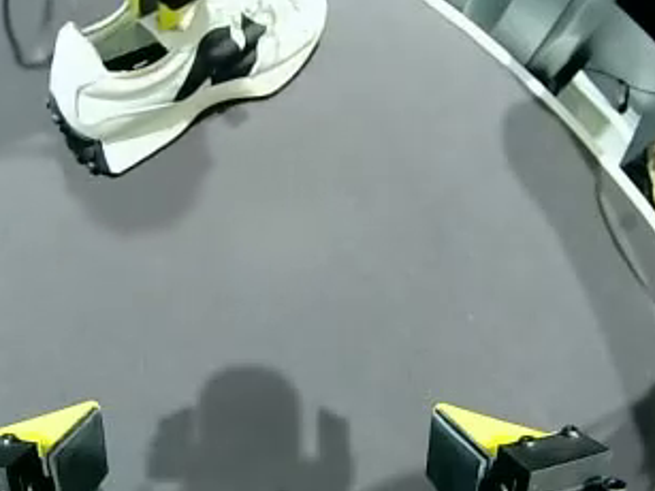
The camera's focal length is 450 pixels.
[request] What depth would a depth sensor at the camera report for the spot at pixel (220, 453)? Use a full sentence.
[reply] From the lens, the spot at pixel (220, 453) is about 27.5 centimeters away.
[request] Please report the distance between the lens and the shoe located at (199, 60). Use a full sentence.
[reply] The range from the camera to the shoe located at (199, 60) is 31.1 centimeters.
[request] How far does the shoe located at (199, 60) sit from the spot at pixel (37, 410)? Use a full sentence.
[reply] Between the spot at pixel (37, 410) and the shoe located at (199, 60), the distance is 28.3 centimeters.
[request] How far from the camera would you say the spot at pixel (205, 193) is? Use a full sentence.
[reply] The spot at pixel (205, 193) lies at roughly 34.9 centimeters from the camera.
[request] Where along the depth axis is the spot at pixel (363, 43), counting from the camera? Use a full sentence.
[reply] The spot at pixel (363, 43) is at a depth of 46.6 centimeters.
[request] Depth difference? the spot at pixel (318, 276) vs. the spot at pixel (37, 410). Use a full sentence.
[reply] Depth-wise, the spot at pixel (318, 276) exceeds the spot at pixel (37, 410) by 9.1 centimeters.
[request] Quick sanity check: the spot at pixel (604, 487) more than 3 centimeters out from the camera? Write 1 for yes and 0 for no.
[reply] 1
